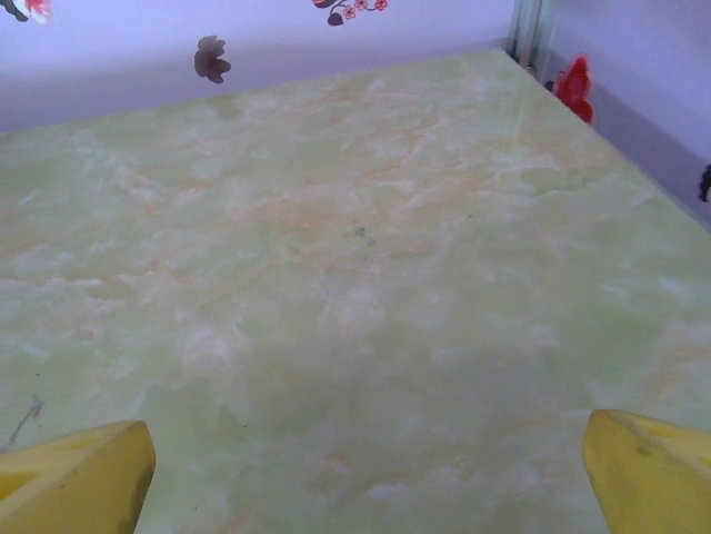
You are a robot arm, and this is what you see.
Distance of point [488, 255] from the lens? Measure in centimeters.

24.1 cm.

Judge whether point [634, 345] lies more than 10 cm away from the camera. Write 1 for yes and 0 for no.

1

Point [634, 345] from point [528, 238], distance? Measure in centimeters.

7.9 cm.

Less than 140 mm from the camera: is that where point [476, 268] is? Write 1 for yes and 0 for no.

0

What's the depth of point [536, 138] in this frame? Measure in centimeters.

31.5 cm.

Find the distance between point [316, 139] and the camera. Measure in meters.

0.334 m.

